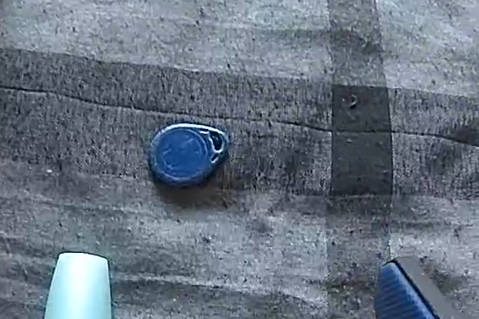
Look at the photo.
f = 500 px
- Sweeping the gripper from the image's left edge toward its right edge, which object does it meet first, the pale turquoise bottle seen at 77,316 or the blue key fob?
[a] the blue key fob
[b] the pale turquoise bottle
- [b]
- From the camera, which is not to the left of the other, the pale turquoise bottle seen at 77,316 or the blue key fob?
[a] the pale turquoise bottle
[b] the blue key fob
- [b]
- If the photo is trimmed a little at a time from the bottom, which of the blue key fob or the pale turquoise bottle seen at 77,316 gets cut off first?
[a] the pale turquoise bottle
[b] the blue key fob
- [a]
